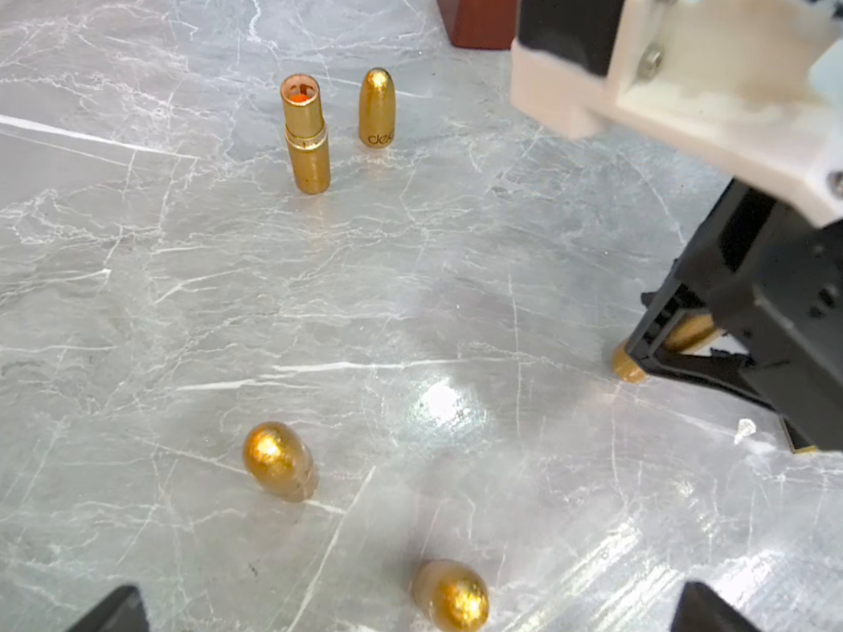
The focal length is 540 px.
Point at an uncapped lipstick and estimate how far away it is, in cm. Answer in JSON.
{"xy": [306, 143], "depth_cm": 24.3}
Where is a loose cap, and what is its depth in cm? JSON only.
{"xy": [376, 108], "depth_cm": 26.8}
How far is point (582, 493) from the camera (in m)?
0.230
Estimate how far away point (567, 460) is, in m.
0.235
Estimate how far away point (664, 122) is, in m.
0.133
